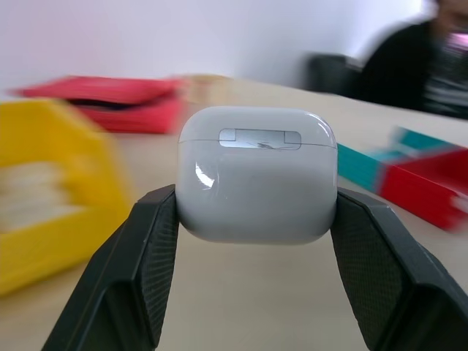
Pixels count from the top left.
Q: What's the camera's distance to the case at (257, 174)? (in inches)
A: About 3.4 in
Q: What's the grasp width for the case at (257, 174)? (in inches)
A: About 2.0 in
